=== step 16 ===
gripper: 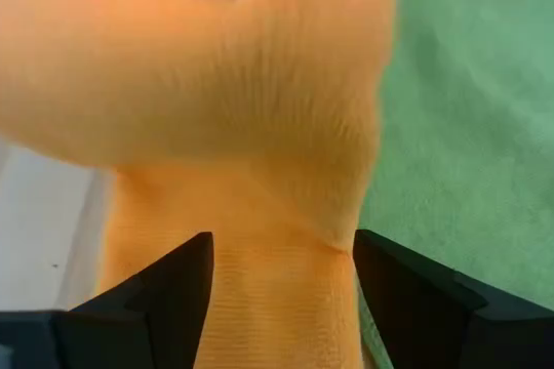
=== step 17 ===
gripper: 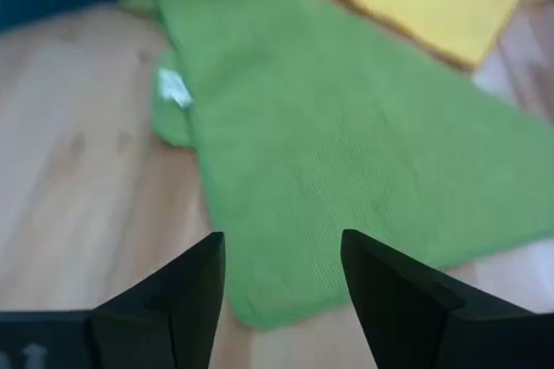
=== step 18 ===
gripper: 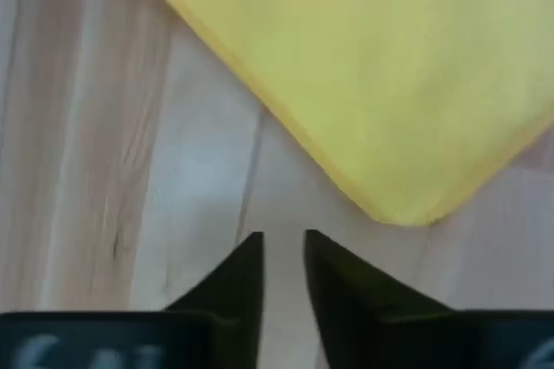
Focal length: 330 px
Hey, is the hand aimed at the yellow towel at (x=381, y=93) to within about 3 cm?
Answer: nope
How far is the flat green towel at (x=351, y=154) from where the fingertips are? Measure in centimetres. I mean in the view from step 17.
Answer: roughly 13.8 cm
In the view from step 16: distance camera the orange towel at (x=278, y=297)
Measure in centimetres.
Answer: Roughly 12.5 cm.
